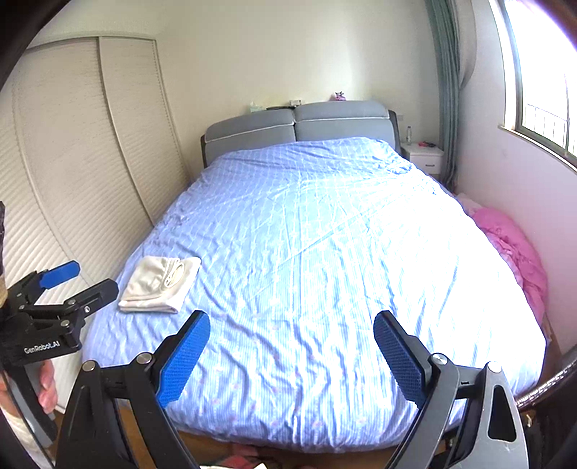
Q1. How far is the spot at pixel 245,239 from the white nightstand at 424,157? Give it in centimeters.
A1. 197

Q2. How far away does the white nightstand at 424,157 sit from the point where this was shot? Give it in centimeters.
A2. 181

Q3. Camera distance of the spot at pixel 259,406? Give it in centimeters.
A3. 40

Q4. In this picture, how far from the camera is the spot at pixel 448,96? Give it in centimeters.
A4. 129

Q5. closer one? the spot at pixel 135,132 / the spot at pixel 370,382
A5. spot at pixel 370,382

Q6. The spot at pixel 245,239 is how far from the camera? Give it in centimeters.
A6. 86

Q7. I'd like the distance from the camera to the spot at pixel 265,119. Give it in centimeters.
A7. 177

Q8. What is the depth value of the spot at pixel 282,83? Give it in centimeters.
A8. 175

